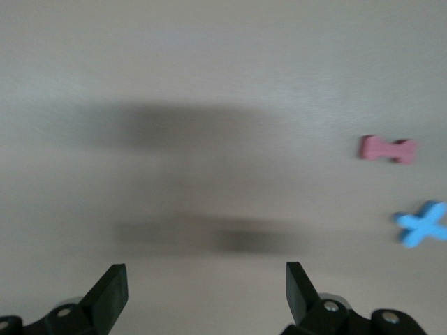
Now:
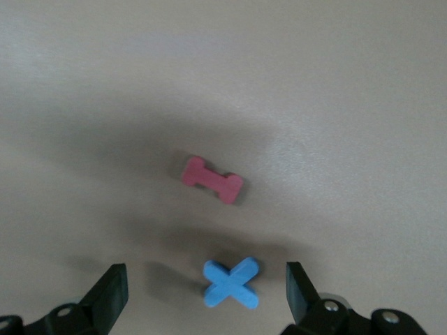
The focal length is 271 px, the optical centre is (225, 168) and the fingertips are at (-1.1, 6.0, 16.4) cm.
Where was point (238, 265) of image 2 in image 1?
[430, 209]
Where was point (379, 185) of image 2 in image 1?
out of view
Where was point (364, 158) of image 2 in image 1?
out of view
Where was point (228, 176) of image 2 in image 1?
[403, 142]
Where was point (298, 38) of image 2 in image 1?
out of view
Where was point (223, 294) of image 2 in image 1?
[421, 235]
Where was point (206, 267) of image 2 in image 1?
[398, 219]
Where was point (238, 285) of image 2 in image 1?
[432, 225]
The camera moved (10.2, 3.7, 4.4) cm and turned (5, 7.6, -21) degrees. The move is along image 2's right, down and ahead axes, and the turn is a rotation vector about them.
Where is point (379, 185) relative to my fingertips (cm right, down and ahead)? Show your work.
Same point in image 1: out of view, so can't triangulate
Depth by eye: about 15.7 cm
Right of the camera = (x - centre x) * depth / focal length = (379 - 225) * 15.7 / 271 = 8.9 cm
Down from the camera = (y - centre y) * depth / focal length = (185 - 168) * 15.7 / 271 = 1.0 cm
From the fingertips = (right, down, depth) - fingertips = (8.9, 1.0, 15.7) - (-1.1, 6.0, 16.4) = (10.0, -5.0, -0.7) cm
Between the fingers? no
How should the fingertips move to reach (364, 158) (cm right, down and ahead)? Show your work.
Same point in image 1: out of view, so can't triangulate
Depth by eye: about 15.5 cm
Right of the camera: about 8.1 cm
Down from the camera: about -0.6 cm
From the fingertips = (right, down, depth) - fingertips = (8.1, -0.6, 15.5) - (-1.1, 6.0, 16.4) = (9.2, -6.6, -0.9) cm
Between the fingers? no
